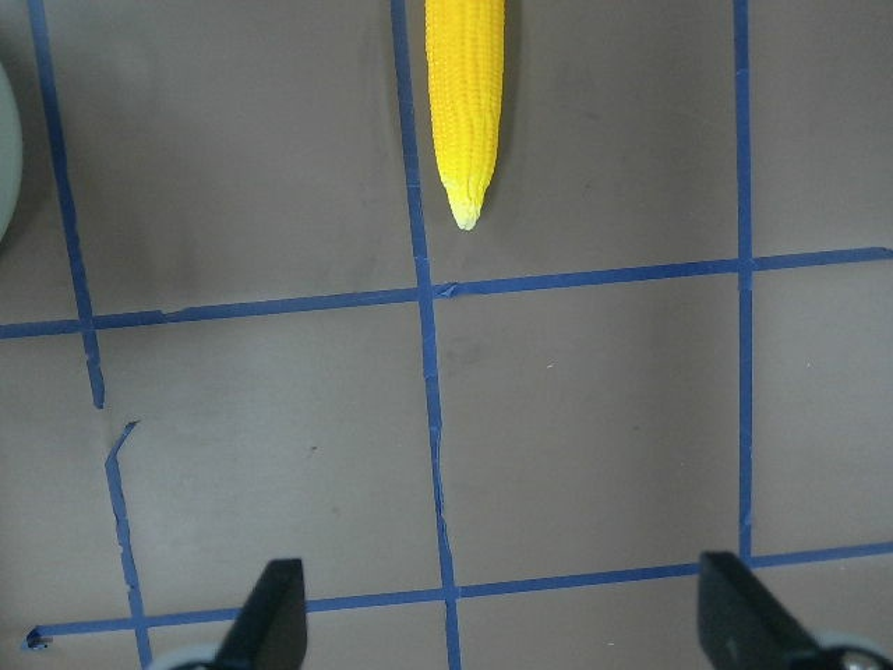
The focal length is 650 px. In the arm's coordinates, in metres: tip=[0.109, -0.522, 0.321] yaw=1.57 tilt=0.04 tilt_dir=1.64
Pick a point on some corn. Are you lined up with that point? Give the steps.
Corn: at (463, 28)
Going straight down, the gripper lands at: (451, 372)
Offset right in the picture ≈ 0.011 m
Offset up in the picture ≈ 0.222 m
Picture right, in the arm's axes = (cos(yaw), sin(yaw)) = (cos(1.57), sin(1.57)) = (0.001, 1.000)
Picture up, in the arm's axes = (-sin(yaw), cos(yaw)) = (-1.000, 0.001)
Move = offset right × picture right + offset up × picture up = 0.011 × (0.001, 1.000) + 0.222 × (-1.000, 0.001) = (-0.222, 0.011) m
New position = tip + move = (0.109, -0.522) + (-0.222, 0.011) = (-0.113, -0.511) m
Distance to move = √((-0.222)² + 0.011²) = 0.222 m
Lined up (within 0.02 m)? 0.222 ≥ 0.02, so no
